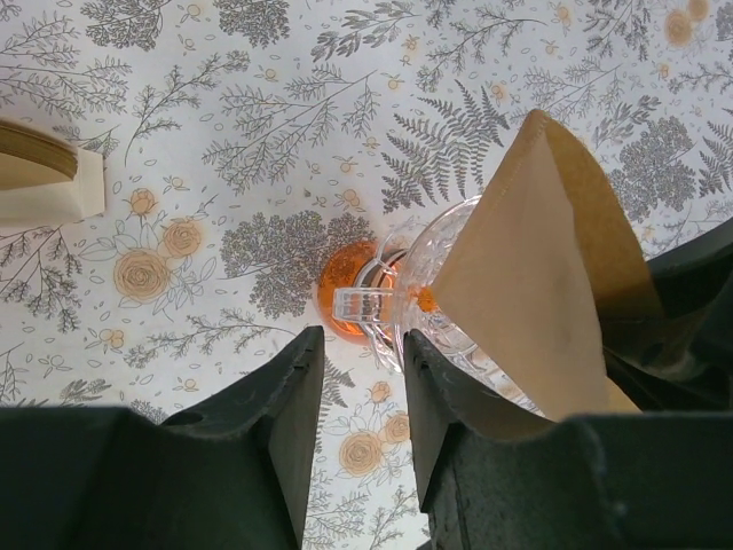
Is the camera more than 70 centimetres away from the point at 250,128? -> No
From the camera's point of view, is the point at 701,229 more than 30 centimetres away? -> Yes
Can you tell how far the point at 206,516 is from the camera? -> 5.6 centimetres
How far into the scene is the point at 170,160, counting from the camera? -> 34.4 centimetres
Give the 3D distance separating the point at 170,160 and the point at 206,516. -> 34.0 centimetres
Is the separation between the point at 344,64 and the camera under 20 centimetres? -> No
